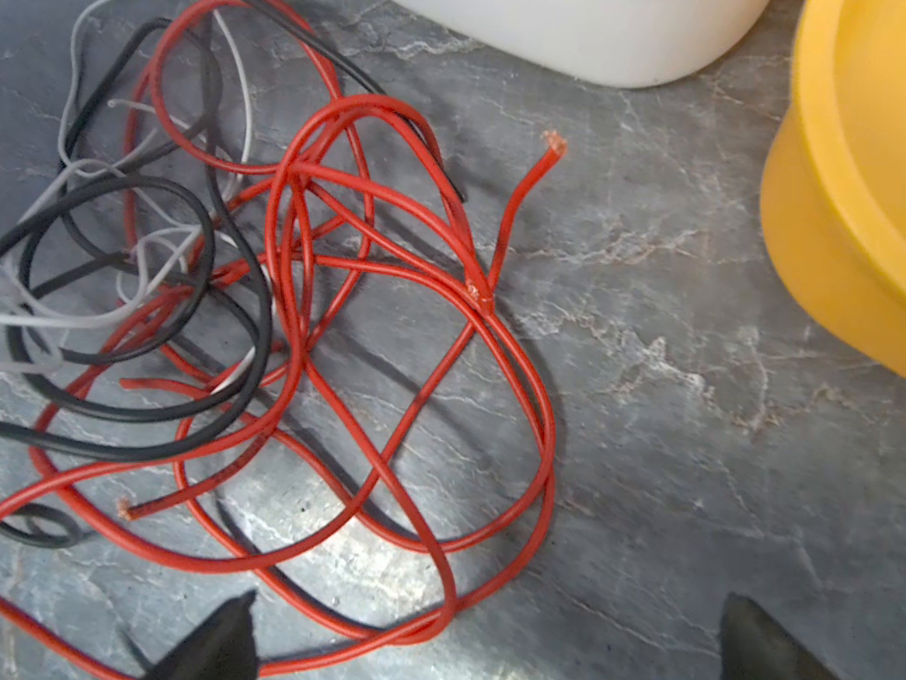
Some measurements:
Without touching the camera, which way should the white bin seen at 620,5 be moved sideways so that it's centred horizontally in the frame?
left
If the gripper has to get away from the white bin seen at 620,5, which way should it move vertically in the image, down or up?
down
